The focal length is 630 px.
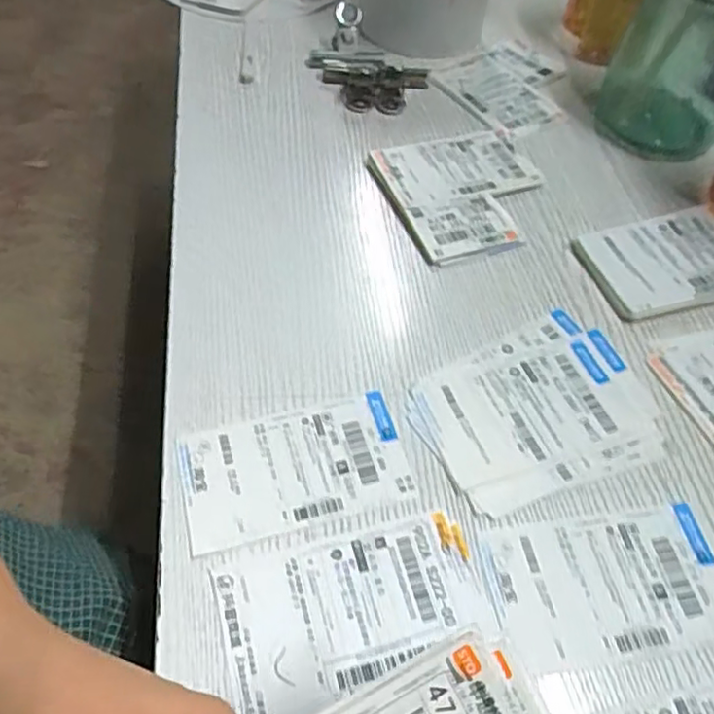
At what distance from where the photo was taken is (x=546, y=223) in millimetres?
510

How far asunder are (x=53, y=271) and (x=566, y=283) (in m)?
1.166

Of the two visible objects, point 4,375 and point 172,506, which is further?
point 4,375

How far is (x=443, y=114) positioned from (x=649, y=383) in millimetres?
316

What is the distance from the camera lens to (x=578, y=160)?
1.869 feet

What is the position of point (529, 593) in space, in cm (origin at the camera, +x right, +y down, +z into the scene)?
(9.2, 12.6, 33.6)

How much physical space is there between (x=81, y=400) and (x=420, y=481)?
3.053ft

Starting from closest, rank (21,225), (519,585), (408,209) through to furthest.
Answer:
(519,585)
(408,209)
(21,225)

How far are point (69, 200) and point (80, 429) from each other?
64.5 cm

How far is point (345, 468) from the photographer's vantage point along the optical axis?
0.372 meters

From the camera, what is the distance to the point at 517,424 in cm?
39.6

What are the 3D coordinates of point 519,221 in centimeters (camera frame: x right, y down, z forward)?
(13.1, -10.9, 50.5)

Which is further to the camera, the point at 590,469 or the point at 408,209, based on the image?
the point at 408,209

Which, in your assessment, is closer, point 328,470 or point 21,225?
point 328,470

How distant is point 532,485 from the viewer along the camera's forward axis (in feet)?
1.212

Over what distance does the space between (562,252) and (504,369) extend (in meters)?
0.136

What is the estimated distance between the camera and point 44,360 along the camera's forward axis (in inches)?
46.52

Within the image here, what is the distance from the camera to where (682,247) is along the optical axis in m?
0.490

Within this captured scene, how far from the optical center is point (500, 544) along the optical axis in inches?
13.78

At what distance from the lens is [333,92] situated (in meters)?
0.612

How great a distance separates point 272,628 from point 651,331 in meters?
0.322

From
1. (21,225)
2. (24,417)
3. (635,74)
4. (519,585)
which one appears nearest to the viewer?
(519,585)

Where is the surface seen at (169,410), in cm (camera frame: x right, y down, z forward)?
(-11.5, 3.3, 38.6)
